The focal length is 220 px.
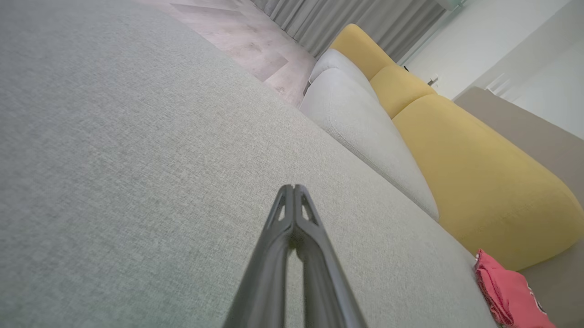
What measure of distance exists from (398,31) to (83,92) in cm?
374.7

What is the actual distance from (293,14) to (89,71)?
3.618 m

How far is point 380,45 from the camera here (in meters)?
3.095

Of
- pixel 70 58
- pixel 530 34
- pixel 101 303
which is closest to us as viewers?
pixel 101 303

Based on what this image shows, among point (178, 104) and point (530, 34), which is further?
point (530, 34)

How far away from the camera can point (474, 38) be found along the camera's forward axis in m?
1.875

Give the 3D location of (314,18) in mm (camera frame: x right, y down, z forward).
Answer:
(310, -2178, 3064)

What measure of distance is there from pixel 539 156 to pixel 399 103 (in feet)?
2.907

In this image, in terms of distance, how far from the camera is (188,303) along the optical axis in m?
0.124

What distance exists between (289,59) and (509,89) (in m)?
1.828

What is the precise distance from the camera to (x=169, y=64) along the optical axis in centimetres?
24.7

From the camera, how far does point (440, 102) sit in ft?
4.260

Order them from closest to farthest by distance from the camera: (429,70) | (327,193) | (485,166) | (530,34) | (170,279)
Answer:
1. (170,279)
2. (327,193)
3. (485,166)
4. (530,34)
5. (429,70)

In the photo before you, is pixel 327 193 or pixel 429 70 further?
pixel 429 70

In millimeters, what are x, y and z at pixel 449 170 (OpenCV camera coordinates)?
(647, -13, 899)

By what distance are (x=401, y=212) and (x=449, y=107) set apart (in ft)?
3.811

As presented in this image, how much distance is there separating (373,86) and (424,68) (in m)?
0.642

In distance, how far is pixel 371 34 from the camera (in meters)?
3.044

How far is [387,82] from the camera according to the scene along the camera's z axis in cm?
206.6

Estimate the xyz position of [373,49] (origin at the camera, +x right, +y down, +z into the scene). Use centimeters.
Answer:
(89.1, -135.8, 240.2)

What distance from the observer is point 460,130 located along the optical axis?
39.39 inches

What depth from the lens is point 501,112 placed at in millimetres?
1226

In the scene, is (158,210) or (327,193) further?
(327,193)
